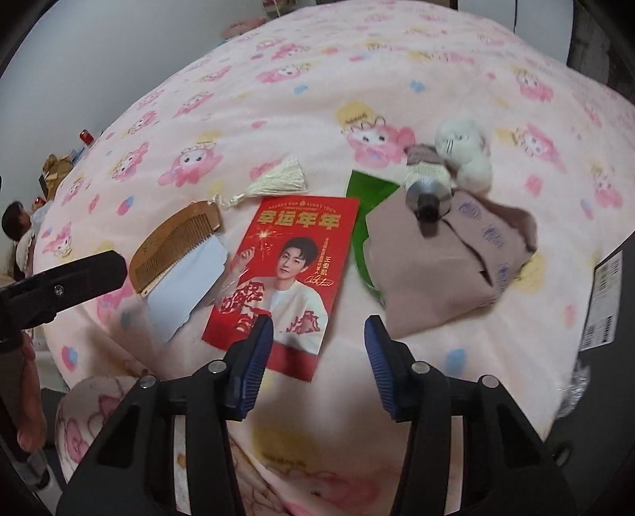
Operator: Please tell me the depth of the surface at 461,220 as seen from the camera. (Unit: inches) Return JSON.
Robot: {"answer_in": 5.3}
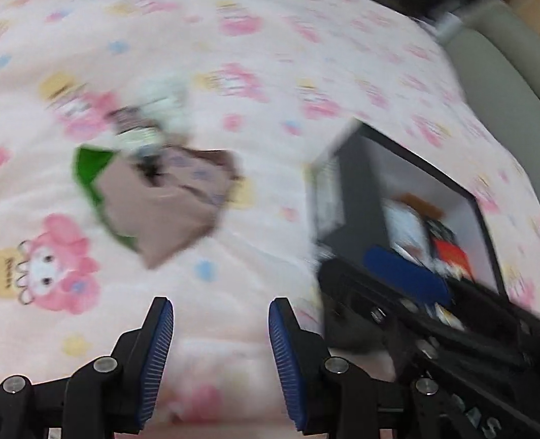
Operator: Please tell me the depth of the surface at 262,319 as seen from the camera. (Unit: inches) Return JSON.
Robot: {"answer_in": 10.2}
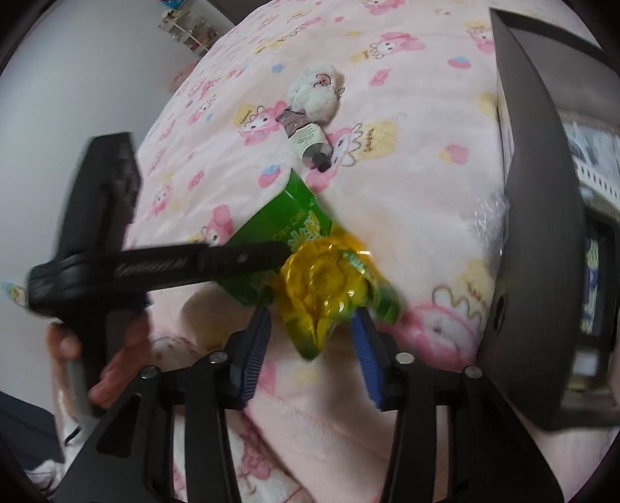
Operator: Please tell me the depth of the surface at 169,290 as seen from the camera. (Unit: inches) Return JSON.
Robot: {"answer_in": 10.1}
